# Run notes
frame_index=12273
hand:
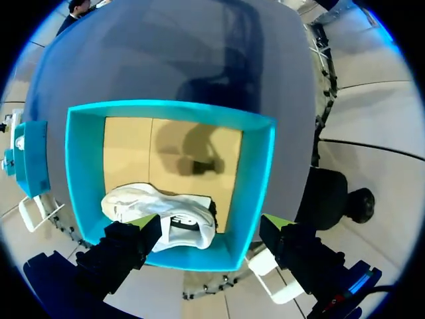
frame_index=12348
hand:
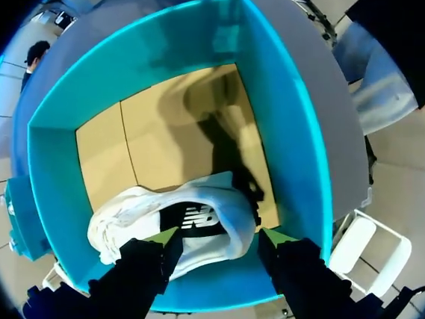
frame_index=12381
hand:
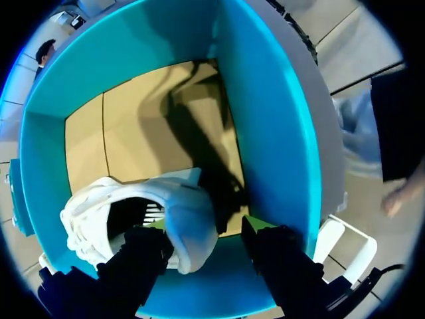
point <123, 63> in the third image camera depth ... 5.4 inches
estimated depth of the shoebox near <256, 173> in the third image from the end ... 9.0 inches
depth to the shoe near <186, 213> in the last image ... 3.6 inches
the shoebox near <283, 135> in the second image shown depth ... 5.7 inches
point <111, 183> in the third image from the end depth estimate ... 12.3 inches
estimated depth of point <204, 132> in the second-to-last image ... 9.2 inches
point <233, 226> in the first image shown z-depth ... 11.9 inches
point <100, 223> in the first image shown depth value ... 10.4 inches
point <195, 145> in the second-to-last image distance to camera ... 9.3 inches
